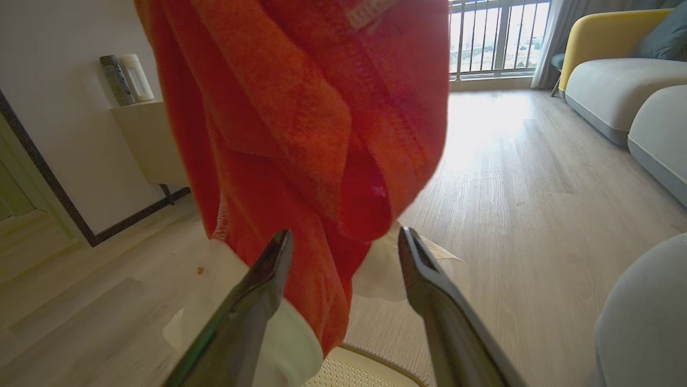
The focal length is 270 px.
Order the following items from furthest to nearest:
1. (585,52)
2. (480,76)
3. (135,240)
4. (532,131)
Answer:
(480,76) > (585,52) > (532,131) > (135,240)

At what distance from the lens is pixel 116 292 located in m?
0.876

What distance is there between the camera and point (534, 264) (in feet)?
2.410

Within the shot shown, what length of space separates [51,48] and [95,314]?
1009mm

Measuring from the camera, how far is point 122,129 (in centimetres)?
119.8

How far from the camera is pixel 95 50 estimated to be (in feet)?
3.525

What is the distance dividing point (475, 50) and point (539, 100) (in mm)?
1176

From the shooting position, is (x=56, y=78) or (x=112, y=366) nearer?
(x=112, y=366)

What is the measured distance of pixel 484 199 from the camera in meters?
1.064

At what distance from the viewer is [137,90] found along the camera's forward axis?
1186 millimetres

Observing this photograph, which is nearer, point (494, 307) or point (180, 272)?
point (494, 307)

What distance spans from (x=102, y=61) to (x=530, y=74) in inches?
141.60

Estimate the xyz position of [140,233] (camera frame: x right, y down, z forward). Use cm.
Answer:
(-92.8, 19.0, 120.3)

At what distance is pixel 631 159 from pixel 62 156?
246.9 centimetres

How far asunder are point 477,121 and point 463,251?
155.7 centimetres

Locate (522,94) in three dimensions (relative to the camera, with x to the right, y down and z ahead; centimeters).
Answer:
(179.9, -97.6, 261.1)

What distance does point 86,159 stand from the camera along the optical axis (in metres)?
1.099

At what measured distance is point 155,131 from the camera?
1.107 m

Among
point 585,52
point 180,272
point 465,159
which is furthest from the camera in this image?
point 585,52

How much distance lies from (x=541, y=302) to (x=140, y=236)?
149.1 centimetres

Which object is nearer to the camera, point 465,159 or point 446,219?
point 446,219

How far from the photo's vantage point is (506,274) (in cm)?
72.1

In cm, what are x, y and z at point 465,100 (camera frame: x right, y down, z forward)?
(126.0, -94.3, 271.0)
